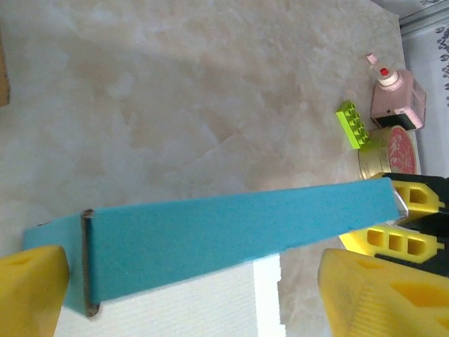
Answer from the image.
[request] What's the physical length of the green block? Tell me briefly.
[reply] Maybe 6.4 cm.
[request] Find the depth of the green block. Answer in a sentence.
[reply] It's roughly 43.5 cm from the lens.
